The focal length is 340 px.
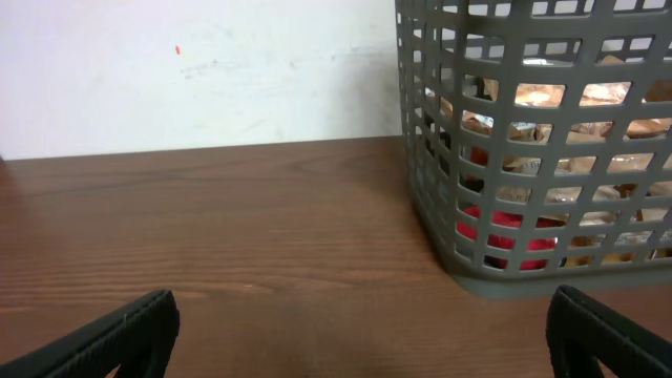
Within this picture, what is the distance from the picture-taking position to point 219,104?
22.90 inches

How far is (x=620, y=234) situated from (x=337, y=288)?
0.753ft

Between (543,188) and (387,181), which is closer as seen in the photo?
(543,188)

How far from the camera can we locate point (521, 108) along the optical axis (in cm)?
18.9

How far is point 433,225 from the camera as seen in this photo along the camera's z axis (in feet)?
1.087

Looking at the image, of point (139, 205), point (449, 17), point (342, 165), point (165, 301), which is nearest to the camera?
point (165, 301)

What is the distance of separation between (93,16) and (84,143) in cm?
22.0

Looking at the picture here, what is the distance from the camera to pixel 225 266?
1.155 ft

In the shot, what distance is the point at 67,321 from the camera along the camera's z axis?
0.299 m

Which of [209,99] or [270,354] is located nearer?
[270,354]

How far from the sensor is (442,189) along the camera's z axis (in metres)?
0.286

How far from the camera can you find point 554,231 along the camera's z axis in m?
0.239

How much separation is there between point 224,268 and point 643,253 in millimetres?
368

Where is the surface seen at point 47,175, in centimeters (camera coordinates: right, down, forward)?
(-46.9, -2.3, 54.5)

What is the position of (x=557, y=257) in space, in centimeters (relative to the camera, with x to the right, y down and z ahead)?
(16.7, 5.2, 25.8)

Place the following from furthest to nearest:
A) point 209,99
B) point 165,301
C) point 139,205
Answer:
point 209,99 > point 139,205 > point 165,301

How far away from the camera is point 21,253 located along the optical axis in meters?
0.383

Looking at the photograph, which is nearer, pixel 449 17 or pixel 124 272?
pixel 449 17

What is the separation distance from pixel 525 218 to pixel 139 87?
59.3 centimetres

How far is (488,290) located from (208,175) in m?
0.415

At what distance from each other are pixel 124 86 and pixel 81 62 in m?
0.067

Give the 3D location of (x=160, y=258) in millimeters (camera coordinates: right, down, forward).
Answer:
(-192, 74, 366)

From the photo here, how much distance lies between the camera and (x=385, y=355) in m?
0.260
